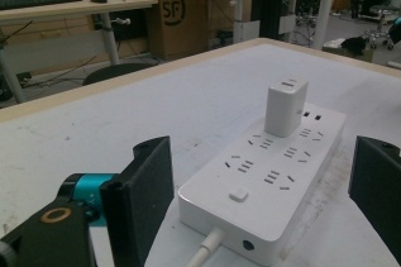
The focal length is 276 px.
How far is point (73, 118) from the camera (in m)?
0.356
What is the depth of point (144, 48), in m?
2.645
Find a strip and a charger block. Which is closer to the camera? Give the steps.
Strip: pixel (267, 183), depth ≈ 22.5 cm
Charger block: pixel (286, 106), depth ≈ 26.3 cm
Compare the depths: 22.5 < 26.3
Closer to the camera: strip
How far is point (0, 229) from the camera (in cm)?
21.4
